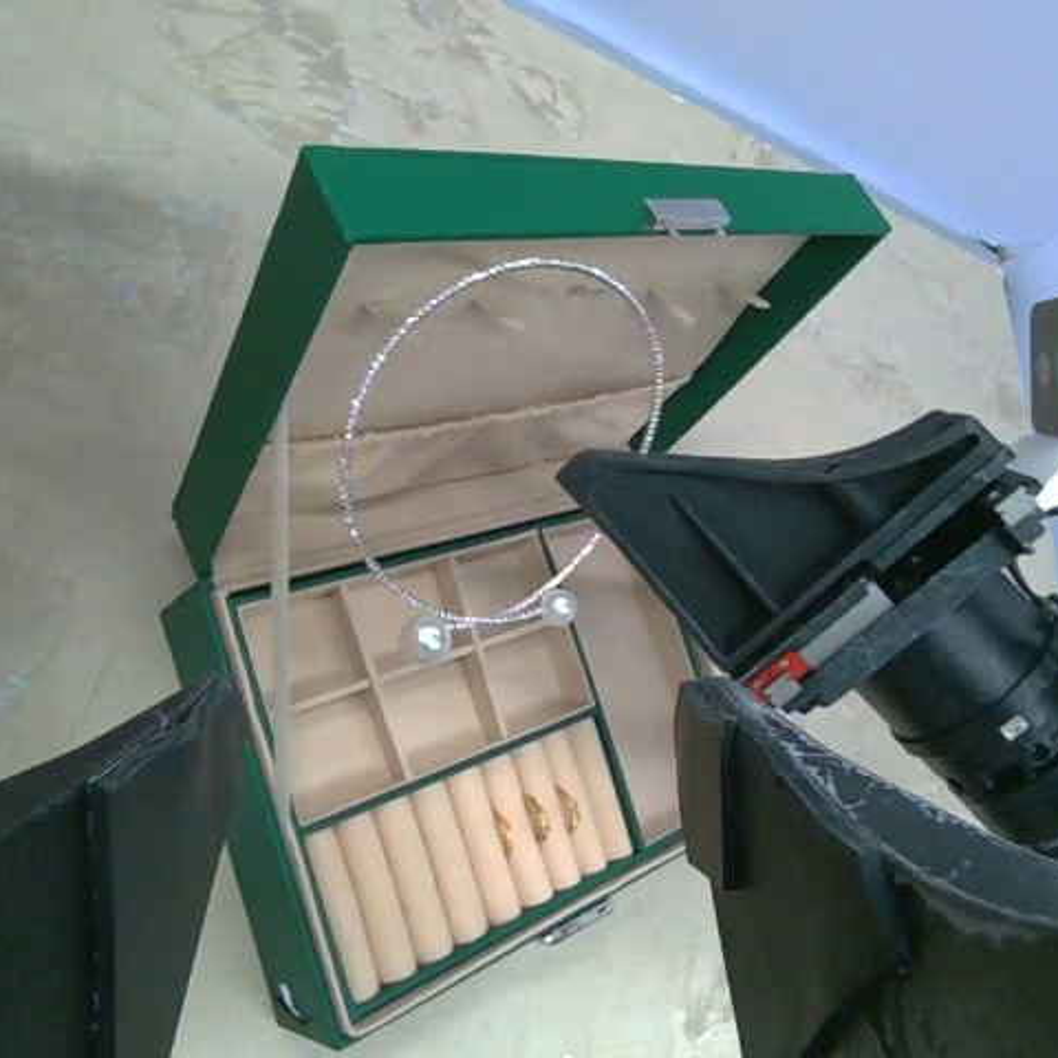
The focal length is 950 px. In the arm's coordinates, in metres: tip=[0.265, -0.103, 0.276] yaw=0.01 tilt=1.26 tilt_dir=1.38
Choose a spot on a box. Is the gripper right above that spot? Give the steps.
Box: pixel (470, 810)
Spot straight below the gripper: (120, 816)
Gap right in the picture: about 0.122 m
Gap up in the picture: about 0.006 m
Picture right, in the arm's axes = (cos(yaw), sin(yaw)) = (cos(0.01), sin(0.01)) = (1.000, 0.010)
Picture up, in the arm's axes = (-sin(yaw), cos(yaw)) = (-0.010, 1.000)
Move = gap right * picture right + gap up * picture up = 0.122 * (1.000, 0.010) + 0.006 * (-0.010, 1.000) = (0.122, 0.007) m
Goal = tip + move = (0.265, -0.103) + (0.122, 0.007) = (0.387, -0.096) m
Length of the move = sqrt(0.122^2 + 0.007^2) = 0.122 m
Lined up (within 0.02 m)? 0.122 >= 0.02, so no
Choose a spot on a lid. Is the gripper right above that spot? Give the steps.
Lid: pixel (516, 380)
Spot straight below the gripper: (120, 816)
Gap right in the picture: about 0.093 m
Gap up in the picture: about 0.153 m
Picture right, in the arm's axes = (cos(yaw), sin(yaw)) = (cos(0.01), sin(0.01)) = (1.000, 0.010)
Picture up, in the arm's axes = (-sin(yaw), cos(yaw)) = (-0.010, 1.000)
Move = gap right * picture right + gap up * picture up = 0.093 * (1.000, 0.010) + 0.153 * (-0.010, 1.000) = (0.091, 0.154) m
Goal = tip + move = (0.265, -0.103) + (0.091, 0.154) = (0.356, 0.051) m
Length of the move = sqrt(0.091^2 + 0.154^2) = 0.179 m
Lined up (within 0.02 m)? 0.179 >= 0.02, so no
